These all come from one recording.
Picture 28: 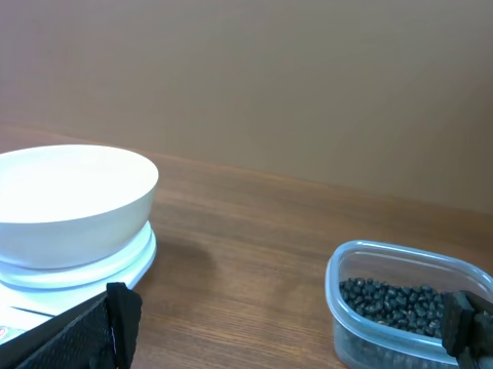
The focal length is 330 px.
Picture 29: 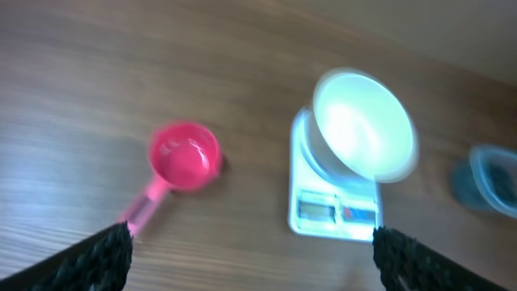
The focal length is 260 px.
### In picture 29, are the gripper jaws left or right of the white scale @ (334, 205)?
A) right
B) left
B) left

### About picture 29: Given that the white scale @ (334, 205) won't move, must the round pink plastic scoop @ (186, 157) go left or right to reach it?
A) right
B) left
A) right

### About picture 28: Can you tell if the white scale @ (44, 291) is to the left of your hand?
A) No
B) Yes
B) Yes

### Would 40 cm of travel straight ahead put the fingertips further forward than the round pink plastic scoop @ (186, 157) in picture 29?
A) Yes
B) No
A) Yes

